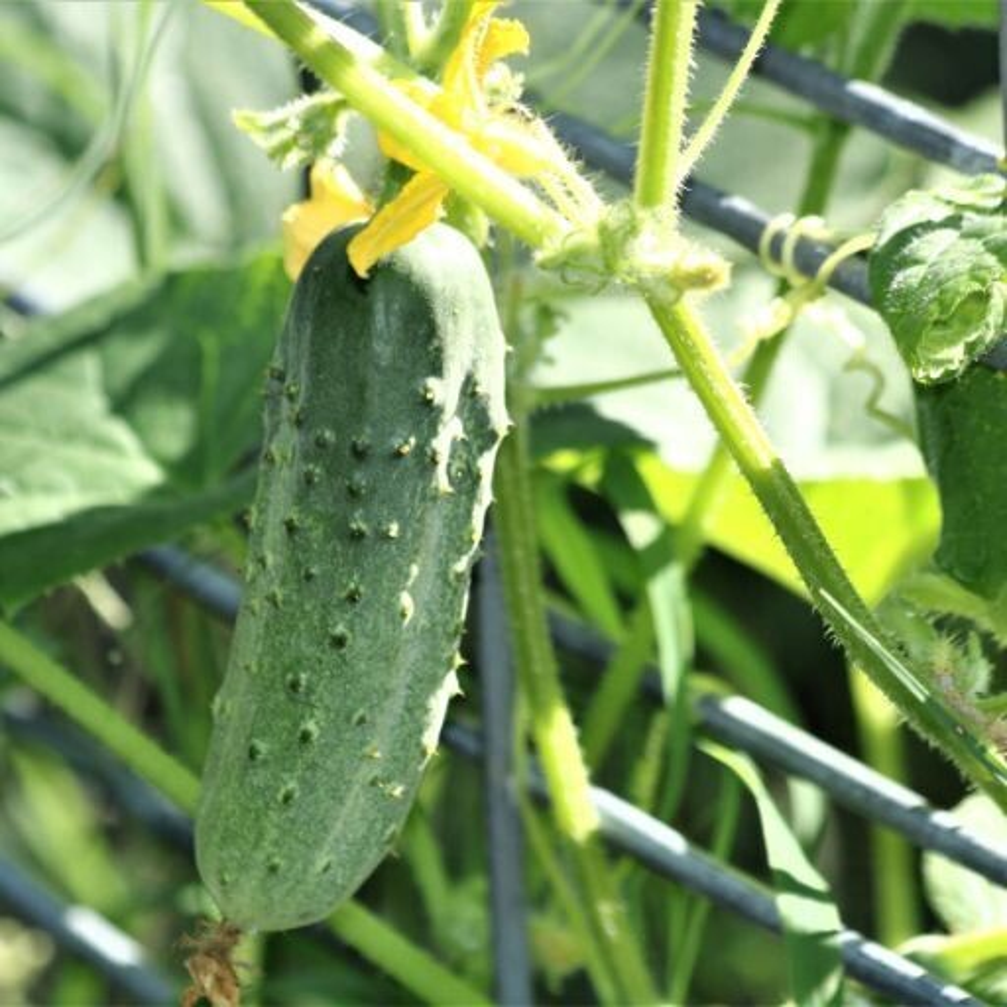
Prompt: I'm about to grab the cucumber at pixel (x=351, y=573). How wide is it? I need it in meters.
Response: 0.033 m

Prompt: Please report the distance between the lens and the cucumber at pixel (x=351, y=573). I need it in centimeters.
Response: 52.8 cm

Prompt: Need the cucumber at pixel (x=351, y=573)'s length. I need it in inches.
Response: 4.3 in

